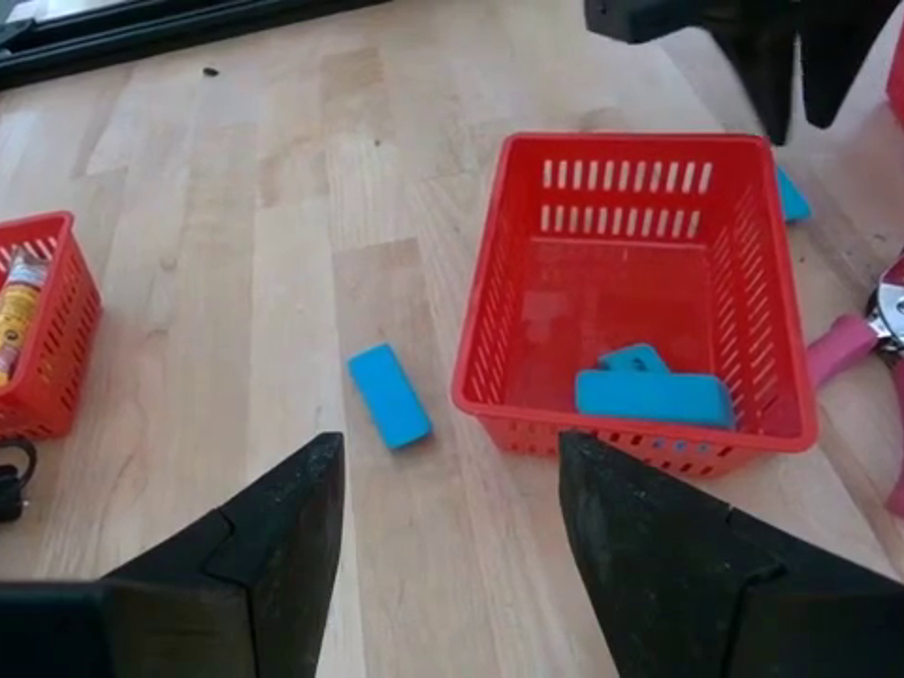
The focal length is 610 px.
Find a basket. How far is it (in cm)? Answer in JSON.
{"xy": [635, 251], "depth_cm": 30.8}
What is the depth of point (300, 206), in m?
0.376
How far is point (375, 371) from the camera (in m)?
0.281
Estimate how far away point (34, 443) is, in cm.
30.1
